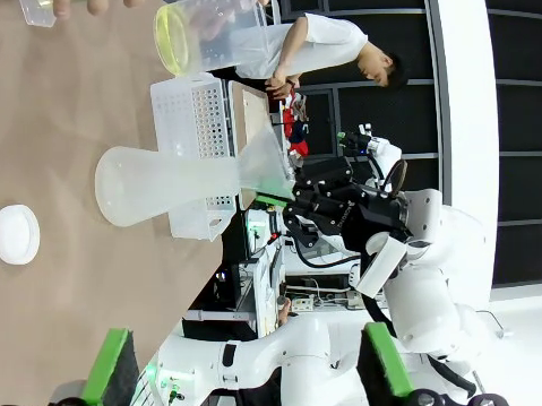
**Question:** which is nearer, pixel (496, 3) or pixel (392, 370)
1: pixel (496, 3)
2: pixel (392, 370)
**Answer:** 2

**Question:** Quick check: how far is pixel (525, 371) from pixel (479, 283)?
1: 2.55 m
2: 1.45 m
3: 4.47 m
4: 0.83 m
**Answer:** 2

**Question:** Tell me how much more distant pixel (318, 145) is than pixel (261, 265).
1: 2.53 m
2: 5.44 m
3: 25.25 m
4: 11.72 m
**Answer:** 1

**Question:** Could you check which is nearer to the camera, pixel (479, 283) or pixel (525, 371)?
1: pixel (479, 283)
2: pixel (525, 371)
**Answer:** 2

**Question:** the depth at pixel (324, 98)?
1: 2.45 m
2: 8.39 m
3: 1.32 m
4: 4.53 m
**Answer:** 4

